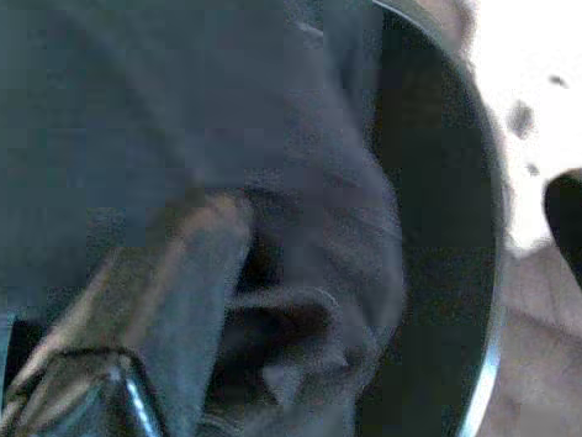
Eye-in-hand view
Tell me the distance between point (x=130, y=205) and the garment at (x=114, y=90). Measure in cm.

The 3D distance between point (x=130, y=205) and the garment at (x=114, y=90) comes to 2.1 cm.

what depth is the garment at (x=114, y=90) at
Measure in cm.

The garment at (x=114, y=90) is at a depth of 9.4 cm.

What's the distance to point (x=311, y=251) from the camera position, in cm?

Point (x=311, y=251) lies at roughly 12.8 cm from the camera.

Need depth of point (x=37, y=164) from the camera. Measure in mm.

Along the camera's viewing axis, point (x=37, y=164) is 93 mm out.

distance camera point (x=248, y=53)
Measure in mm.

The range from the camera to point (x=248, y=53) is 103 mm.

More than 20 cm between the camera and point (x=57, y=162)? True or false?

False

